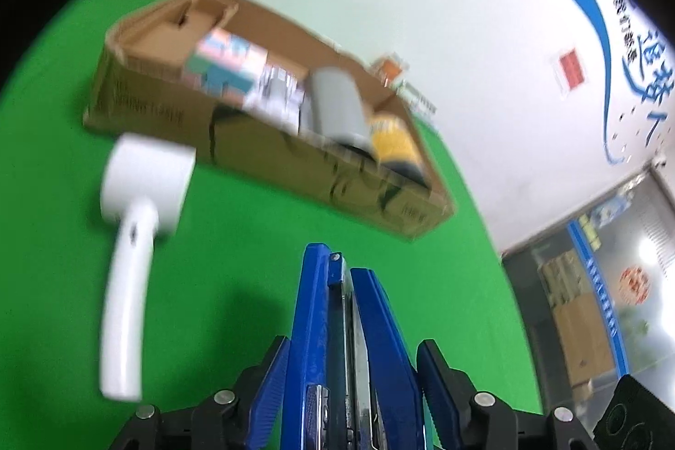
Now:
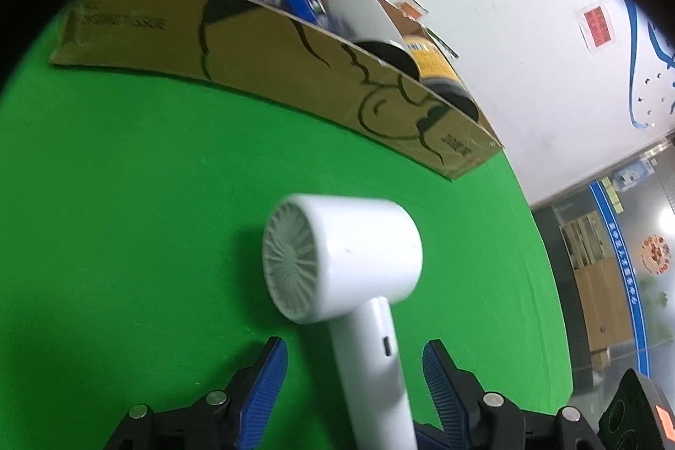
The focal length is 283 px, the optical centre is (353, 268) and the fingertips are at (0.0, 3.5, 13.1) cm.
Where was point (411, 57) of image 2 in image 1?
[372, 146]
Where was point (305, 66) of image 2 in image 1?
[288, 161]
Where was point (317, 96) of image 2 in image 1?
[297, 182]
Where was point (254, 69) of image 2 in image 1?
[249, 160]
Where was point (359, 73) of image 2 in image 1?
[329, 167]
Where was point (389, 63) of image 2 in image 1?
[354, 153]
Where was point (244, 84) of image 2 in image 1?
[242, 167]
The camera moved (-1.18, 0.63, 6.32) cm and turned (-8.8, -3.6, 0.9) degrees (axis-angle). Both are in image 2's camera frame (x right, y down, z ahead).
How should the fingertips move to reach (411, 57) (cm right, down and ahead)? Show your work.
Match in image 1: (372, 146)
Lens distortion: too large to triangulate
Depth by eye ≈ 15.8 cm
Right of the camera ≈ 4.1 cm
Down from the camera ≈ -15.1 cm
Offset = (right, down, depth) − fingertips = (4.1, -15.1, 15.8) − (0.0, 3.5, 13.1) = (4.1, -18.6, 2.7) cm
Between the fingers? no
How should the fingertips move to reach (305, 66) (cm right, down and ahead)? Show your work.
Match in image 1: (288, 161)
Lens distortion: too large to triangulate
Depth by eye ≈ 15.3 cm
Right of the camera ≈ -3.2 cm
Down from the camera ≈ -13.6 cm
Offset = (right, down, depth) − fingertips = (-3.2, -13.6, 15.3) − (0.0, 3.5, 13.1) = (-3.2, -17.1, 2.2) cm
Between the fingers? no
